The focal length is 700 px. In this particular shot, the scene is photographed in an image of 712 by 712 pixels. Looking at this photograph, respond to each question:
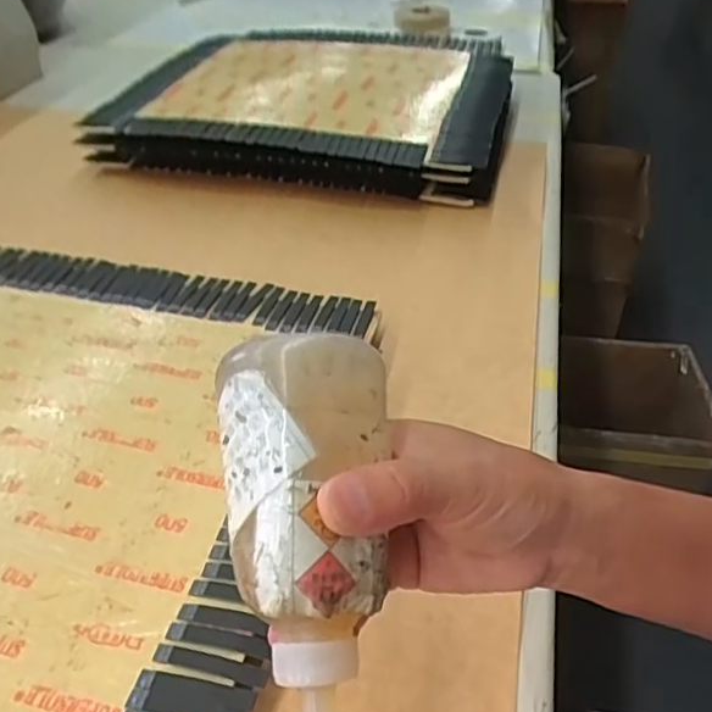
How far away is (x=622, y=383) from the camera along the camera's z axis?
48.72 inches

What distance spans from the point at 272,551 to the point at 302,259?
468 mm

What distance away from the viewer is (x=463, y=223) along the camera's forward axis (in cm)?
71.7

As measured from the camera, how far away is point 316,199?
29.17 inches

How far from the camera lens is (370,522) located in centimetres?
23.1

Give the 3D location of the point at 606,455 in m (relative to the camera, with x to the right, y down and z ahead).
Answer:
(0.410, 0.163, 1.137)

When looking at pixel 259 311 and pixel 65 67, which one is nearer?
pixel 259 311

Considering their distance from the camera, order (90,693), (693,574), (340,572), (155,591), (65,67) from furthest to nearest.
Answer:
1. (65,67)
2. (155,591)
3. (90,693)
4. (693,574)
5. (340,572)

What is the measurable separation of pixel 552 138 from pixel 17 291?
654 mm

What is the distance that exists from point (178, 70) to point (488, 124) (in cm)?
41.1

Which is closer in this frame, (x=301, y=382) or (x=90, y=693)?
(x=301, y=382)

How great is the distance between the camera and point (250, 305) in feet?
1.919

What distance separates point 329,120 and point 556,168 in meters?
0.277

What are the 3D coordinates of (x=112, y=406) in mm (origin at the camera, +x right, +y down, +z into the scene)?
(-171, 36, 489)

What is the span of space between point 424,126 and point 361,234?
0.572ft

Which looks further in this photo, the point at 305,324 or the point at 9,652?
the point at 305,324

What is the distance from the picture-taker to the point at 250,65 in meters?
0.925

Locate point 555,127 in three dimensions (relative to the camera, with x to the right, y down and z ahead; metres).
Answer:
(0.262, -0.301, 0.913)

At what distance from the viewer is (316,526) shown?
23.2 cm

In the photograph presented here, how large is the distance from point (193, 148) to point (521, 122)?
0.429 meters

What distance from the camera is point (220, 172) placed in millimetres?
758

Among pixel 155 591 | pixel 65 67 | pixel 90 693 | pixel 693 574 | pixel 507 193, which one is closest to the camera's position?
pixel 693 574

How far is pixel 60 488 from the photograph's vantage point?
43.3 centimetres
